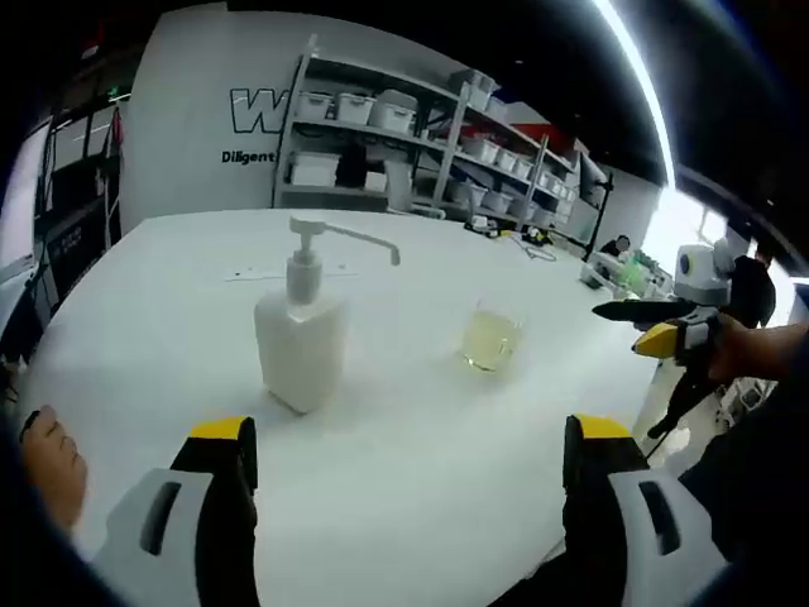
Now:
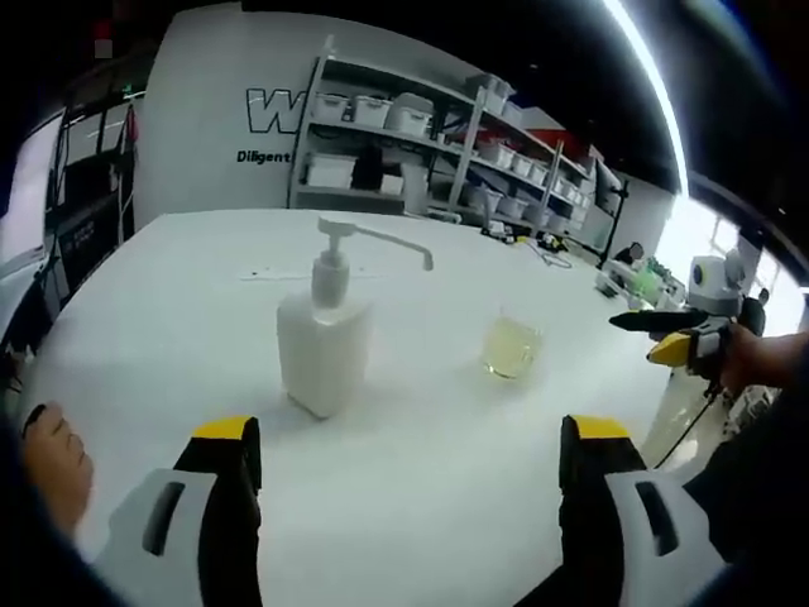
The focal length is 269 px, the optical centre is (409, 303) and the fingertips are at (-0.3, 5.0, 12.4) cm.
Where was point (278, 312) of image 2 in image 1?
[256, 311]
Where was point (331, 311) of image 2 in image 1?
[304, 308]
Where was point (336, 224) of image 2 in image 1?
[307, 223]
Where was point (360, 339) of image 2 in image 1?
[338, 335]
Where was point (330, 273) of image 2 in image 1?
[302, 271]
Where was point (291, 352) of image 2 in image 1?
[269, 349]
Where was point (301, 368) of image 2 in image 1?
[280, 365]
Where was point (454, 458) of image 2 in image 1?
[436, 452]
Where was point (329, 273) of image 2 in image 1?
[301, 271]
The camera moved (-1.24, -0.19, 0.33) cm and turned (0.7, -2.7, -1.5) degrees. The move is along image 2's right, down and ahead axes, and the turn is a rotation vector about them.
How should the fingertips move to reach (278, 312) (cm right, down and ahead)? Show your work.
Match in image 1: (256, 311)
Lens distortion: too large to triangulate
Estimated depth ≈ 21.0 cm
Right of the camera ≈ -11.2 cm
Down from the camera ≈ 0.8 cm
From the fingertips = (right, down, depth) - fingertips = (-11.2, 0.8, 21.0) - (-0.3, 5.0, 12.4) = (-10.9, -4.2, 8.6) cm
Between the fingers? no
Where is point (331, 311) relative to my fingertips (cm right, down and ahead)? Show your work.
Match in image 1: (304, 308)
Lens distortion: too large to triangulate
Estimated depth ≈ 20.8 cm
Right of the camera ≈ -6.2 cm
Down from the camera ≈ 0.7 cm
From the fingertips = (right, down, depth) - fingertips = (-6.2, 0.7, 20.8) - (-0.3, 5.0, 12.4) = (-5.9, -4.3, 8.4) cm
Between the fingers? no
